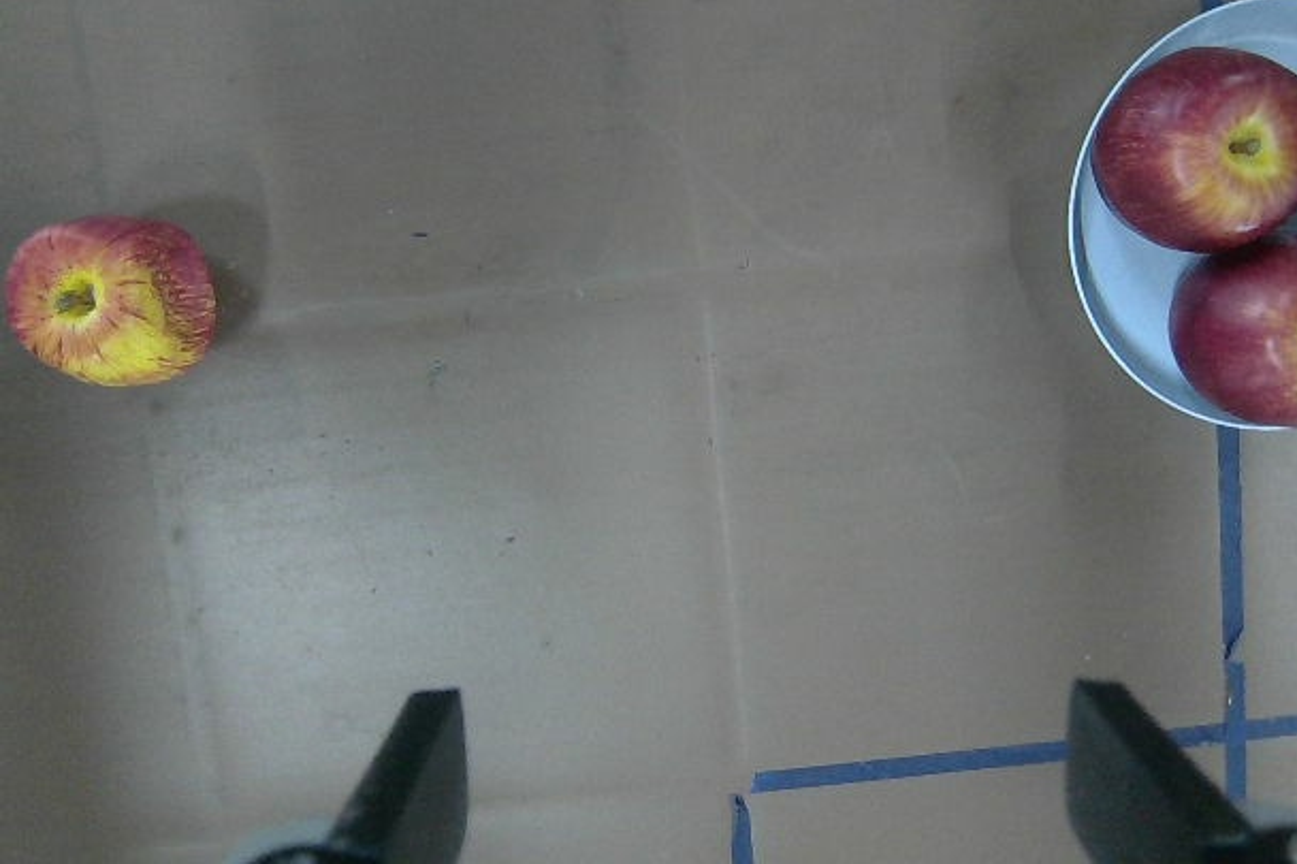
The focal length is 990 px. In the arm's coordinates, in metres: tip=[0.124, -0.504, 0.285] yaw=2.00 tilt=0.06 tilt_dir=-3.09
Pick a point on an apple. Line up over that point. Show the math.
Apple: pixel (1206, 148)
Going straight down, the gripper lands at: (706, 451)
Error right in the picture ≈ 0.184 m
Error up in the picture ≈ 0.119 m
Picture right, in the arm's axes = (cos(yaw), sin(yaw)) = (cos(2.00), sin(2.00)) = (-0.416, 0.909)
Picture up, in the arm's axes = (-sin(yaw), cos(yaw)) = (-0.909, -0.416)
Move = error right · picture right + error up · picture up = 0.184 · (-0.416, 0.909) + 0.119 · (-0.909, -0.416) = (-0.185, 0.118) m
Goal = tip + move = (0.124, -0.504) + (-0.185, 0.118) = (-0.061, -0.386) m
Length of the move = √((-0.185)² + 0.118²) = 0.219 m
Lined up already (within 0.02 m)? 0.219 ≥ 0.02, so no
